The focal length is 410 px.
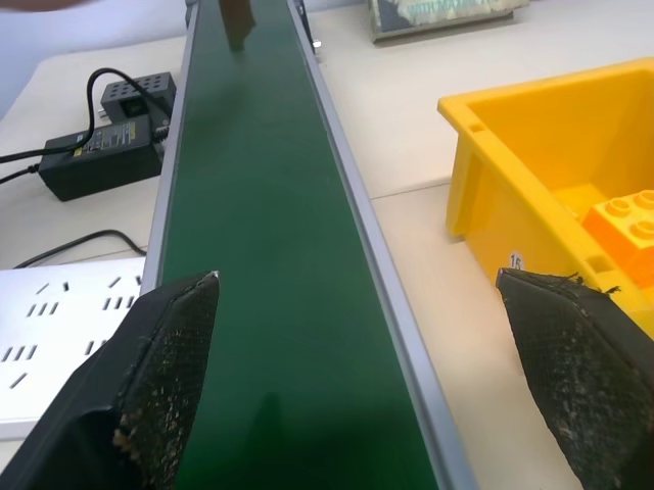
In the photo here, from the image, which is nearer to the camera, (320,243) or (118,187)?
(320,243)

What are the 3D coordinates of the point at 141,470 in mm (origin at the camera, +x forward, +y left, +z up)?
(60, 28, -34)

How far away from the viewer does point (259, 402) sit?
11.9cm

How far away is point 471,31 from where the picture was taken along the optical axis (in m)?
0.46

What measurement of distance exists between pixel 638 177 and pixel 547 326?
0.650 feet

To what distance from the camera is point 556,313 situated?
3.02 inches

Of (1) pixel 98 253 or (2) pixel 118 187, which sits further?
(2) pixel 118 187

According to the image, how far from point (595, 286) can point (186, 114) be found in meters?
0.23

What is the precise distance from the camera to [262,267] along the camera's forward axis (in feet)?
0.51

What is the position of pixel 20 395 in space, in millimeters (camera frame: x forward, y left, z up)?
(183, 141, -69)

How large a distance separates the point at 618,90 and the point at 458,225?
109 millimetres

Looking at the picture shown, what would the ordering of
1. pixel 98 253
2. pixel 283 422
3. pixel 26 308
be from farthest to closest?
pixel 98 253 → pixel 26 308 → pixel 283 422

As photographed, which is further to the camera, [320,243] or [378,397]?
[320,243]

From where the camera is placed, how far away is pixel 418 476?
10.1 centimetres

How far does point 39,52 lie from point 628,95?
70.5cm

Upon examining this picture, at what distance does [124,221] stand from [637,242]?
0.32m

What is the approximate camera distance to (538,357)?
3.33 inches

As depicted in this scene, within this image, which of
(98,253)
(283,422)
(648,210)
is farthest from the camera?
(98,253)

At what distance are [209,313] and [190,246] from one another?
0.08 metres

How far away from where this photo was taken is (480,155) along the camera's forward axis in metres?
0.18

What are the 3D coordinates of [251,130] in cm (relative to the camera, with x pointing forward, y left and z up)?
(22.5, 4.2, 6.6)

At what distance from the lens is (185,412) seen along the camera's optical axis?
77 millimetres

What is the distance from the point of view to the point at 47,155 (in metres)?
0.33
